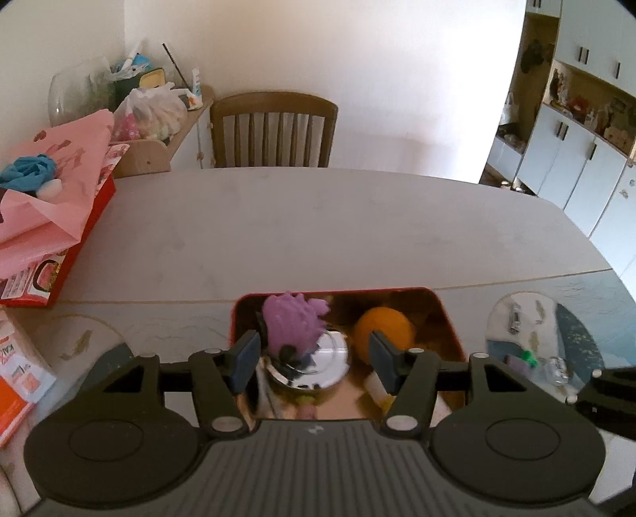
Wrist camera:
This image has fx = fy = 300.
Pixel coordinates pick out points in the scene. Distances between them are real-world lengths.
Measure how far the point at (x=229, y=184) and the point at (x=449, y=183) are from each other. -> Around 44.4 centimeters.
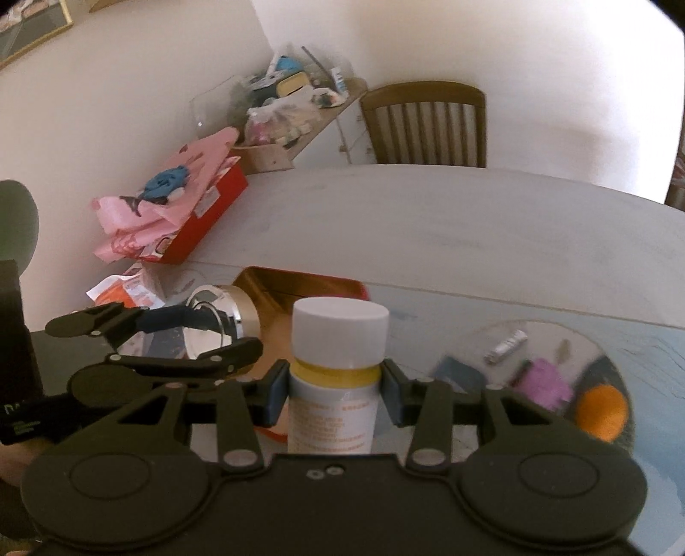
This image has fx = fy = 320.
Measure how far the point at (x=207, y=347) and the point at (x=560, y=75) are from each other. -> Around 123.0 centimeters.
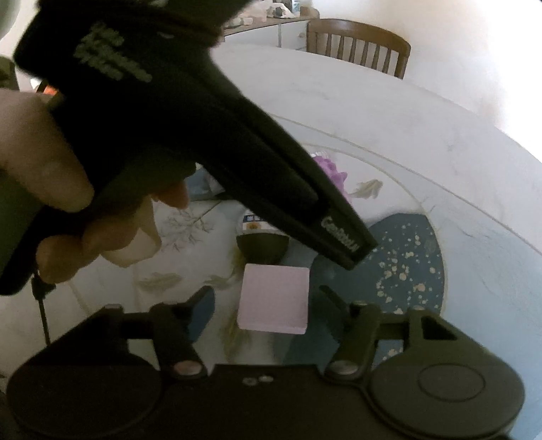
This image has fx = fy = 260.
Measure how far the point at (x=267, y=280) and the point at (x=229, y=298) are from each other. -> Around 2.9 centimeters.
